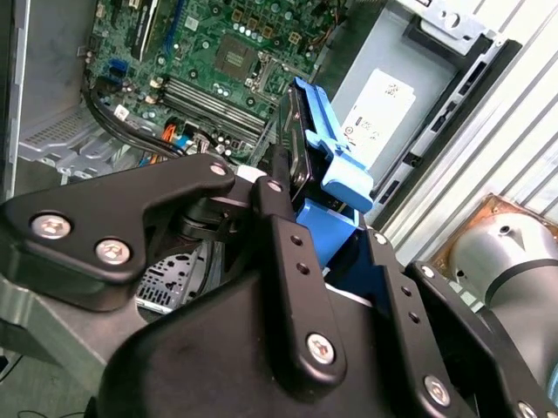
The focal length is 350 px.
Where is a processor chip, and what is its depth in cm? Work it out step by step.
Position in the image: (235, 57)
Opposite edges: (217, 50), (251, 64)
Apparent size = √((251 − 217)² + (64 − 50)²) = 37 px
True size ≈ 4.1 cm
Depth = focal length × true size ÷ apparent size = 350 × 4.1 ÷ 37 = 38.8 cm
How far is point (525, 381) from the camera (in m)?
0.086
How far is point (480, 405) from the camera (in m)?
0.085
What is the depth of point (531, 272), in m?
0.435
